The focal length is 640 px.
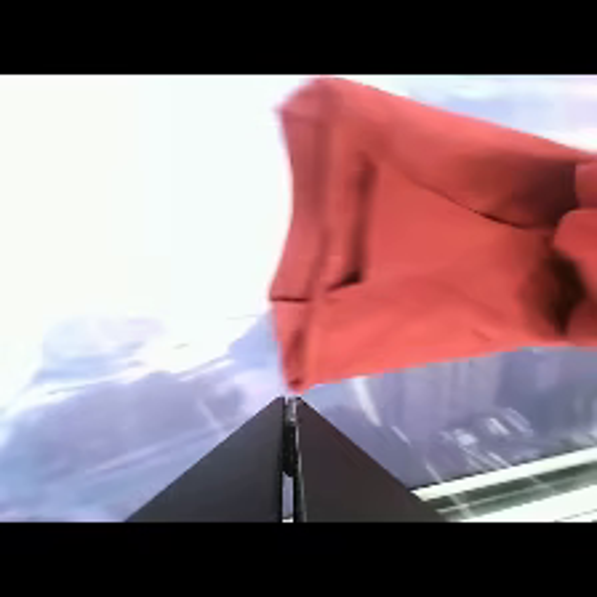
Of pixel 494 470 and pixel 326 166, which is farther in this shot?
pixel 494 470

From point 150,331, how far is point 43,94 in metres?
0.164

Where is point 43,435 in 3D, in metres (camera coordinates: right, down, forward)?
(-0.160, 0.086, 0.436)

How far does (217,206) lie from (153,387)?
0.446 feet

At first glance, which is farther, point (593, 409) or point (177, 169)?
point (593, 409)

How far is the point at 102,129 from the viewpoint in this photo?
15.42 inches

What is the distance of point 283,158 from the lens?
0.442 m

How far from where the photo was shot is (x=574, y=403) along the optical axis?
0.627 metres

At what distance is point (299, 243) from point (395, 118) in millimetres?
109

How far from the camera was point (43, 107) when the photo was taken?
0.376 m

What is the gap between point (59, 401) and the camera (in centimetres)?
43.2

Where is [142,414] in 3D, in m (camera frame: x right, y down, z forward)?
(-0.097, 0.076, 0.458)

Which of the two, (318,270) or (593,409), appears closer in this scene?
(318,270)

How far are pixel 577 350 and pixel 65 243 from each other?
47.0 cm

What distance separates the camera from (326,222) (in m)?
0.457

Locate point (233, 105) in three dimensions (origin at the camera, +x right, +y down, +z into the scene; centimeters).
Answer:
(-2.9, -13.3, 41.8)

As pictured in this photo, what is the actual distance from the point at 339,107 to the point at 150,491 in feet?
1.014

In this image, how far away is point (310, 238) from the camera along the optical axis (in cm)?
46.0

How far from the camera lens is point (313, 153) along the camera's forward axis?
444mm

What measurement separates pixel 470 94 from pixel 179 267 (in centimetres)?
25.7

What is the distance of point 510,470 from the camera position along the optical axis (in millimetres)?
619
